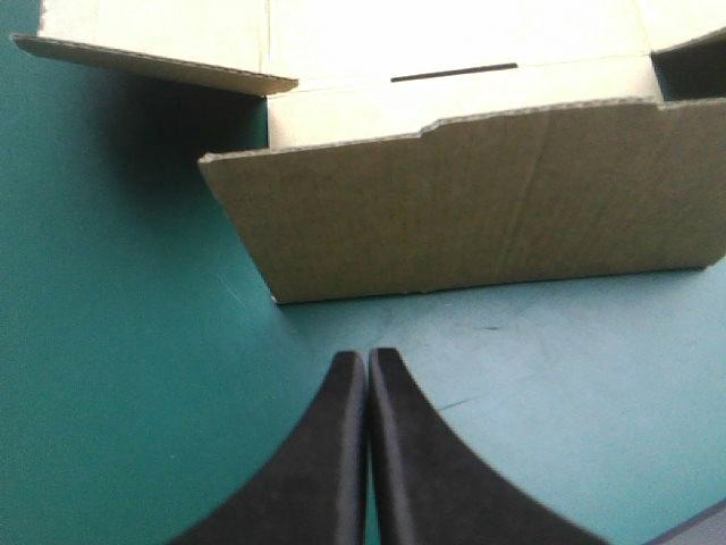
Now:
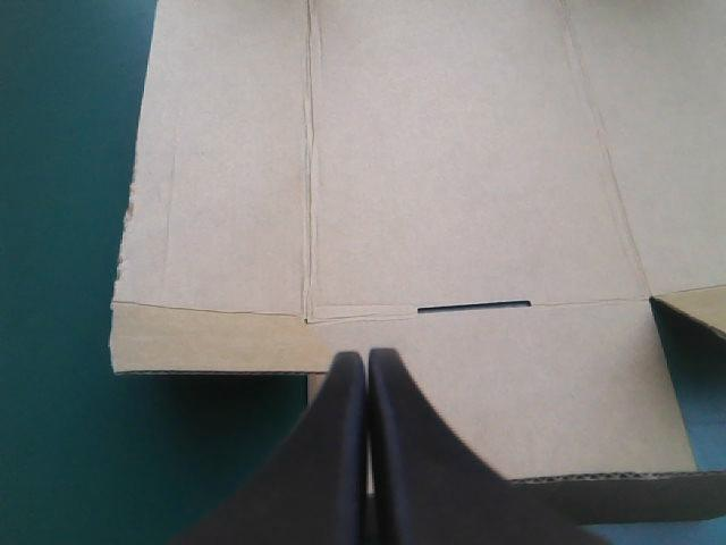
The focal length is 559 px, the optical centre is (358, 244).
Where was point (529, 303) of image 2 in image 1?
[515, 65]
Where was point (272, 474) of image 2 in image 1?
on the gripper
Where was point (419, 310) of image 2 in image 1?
[392, 80]
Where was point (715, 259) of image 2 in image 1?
[724, 11]
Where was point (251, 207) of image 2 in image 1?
out of view
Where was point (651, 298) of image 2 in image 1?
[652, 52]
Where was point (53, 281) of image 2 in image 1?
out of view
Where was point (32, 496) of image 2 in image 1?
out of view
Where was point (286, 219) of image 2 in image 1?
out of view
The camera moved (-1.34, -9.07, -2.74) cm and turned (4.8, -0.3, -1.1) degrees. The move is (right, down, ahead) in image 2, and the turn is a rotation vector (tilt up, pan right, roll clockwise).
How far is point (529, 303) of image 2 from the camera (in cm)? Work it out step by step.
Match in image 1: (515, 65)
Lens distortion: small
Without the rotation = (515, 65) rotated by (-4.8, 0.3, 1.1) degrees = (517, 118)
Disparity in y = 118 - 303 = -185 px
Pixels from centre = 118 - 244 = -126 px
Depth = (focal length * move down - pixels from centre * move ahead) / disparity = (559 * (-9.07) - (-126) * (-2.74)) / (-185) = (-5070.13 - 345.24) / (-185) = -5415.37 / (-185) = 29.3 cm
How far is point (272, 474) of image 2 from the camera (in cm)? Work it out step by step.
Match in image 1: it moves with the camera, so can't triangulate
Depth by eye ≈ 7.3 cm
